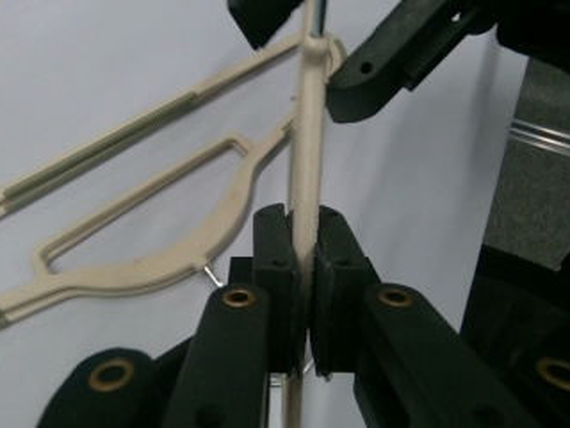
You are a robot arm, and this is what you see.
From the camera, how far is the spot at 474,172 (inches)? Answer: I'd say 10.5 in.
Not the pixel distance, the real one: how far is the spot at 447,127 from the spot at 27,300 (inches)? Answer: Estimated: 11.6 in.
Would you say the spot at 27,300 or the spot at 412,125 is farther from the camera? Answer: That's the spot at 412,125.
Now determine: the spot at 449,204 or the spot at 321,352, which is farther from the camera? Answer: The spot at 449,204 is the more distant one.
What's the depth of the spot at 447,127 in this frame (inches)? Answer: Close to 11.4 in.
distance from the spot at 449,204 to the spot at 474,172 (inches)? Answer: Roughly 1.4 in.
What is the distance between the camera and the spot at 61,145 (inches)? Answer: 10.7 in or so.
